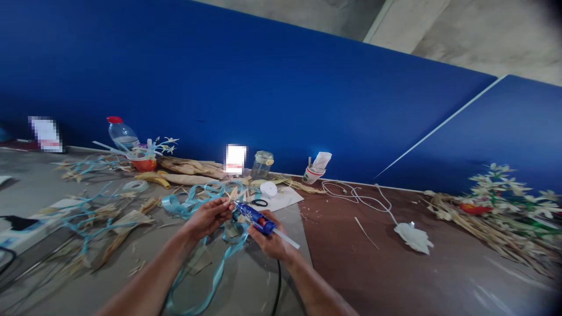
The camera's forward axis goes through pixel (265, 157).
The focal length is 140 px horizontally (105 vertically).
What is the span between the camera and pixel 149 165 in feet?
1.59

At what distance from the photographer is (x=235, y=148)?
0.52 metres

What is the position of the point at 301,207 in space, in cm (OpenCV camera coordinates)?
(12.5, 22.6, 48.0)

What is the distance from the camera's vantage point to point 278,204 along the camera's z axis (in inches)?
18.66

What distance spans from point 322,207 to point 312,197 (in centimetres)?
5.8

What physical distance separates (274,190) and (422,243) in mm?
486

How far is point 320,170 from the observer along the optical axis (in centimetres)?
54.7

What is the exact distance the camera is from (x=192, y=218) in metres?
0.29

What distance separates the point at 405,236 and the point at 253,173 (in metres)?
0.55

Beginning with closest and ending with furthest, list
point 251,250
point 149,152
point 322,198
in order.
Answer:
1. point 251,250
2. point 149,152
3. point 322,198

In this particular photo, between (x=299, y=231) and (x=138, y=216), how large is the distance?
42.4cm

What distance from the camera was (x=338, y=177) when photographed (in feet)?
2.16

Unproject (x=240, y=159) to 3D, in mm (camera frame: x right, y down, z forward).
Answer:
(-95, 5, 533)

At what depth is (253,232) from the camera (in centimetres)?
27.9

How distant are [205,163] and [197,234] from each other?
1.103 feet

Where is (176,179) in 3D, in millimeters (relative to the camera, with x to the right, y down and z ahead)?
(-292, 91, 458)

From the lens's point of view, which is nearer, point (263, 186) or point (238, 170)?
point (263, 186)

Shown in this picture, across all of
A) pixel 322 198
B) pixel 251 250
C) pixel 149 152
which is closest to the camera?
pixel 251 250

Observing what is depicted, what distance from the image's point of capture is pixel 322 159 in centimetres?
52.8

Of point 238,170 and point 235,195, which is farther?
point 238,170

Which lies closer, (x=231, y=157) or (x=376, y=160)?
(x=231, y=157)

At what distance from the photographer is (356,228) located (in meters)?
0.44

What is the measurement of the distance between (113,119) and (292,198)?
0.68 metres
